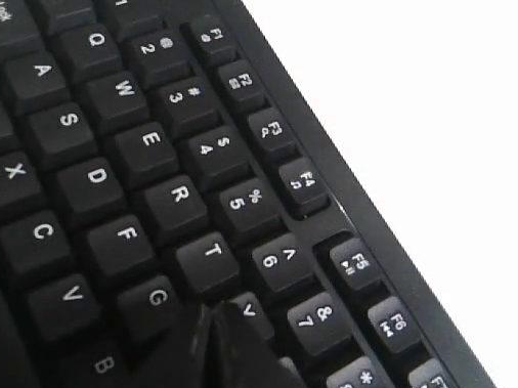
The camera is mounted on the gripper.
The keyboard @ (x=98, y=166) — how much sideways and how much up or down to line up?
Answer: 3.1 centimetres left, then 3.9 centimetres up.
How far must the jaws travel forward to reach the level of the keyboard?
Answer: 3.8 centimetres.
